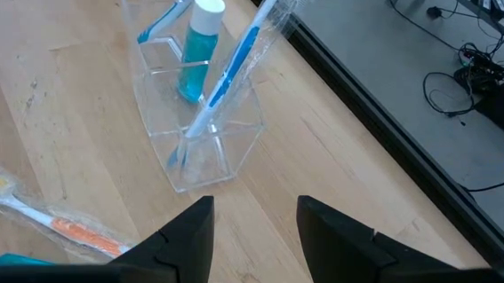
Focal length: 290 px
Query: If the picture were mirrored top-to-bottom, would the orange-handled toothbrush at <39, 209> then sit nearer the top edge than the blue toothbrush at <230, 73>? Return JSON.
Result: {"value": "yes"}
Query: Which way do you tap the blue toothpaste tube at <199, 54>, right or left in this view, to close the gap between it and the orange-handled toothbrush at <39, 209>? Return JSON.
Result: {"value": "left"}
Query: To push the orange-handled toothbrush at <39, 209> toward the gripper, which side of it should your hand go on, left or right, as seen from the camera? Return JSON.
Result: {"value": "left"}
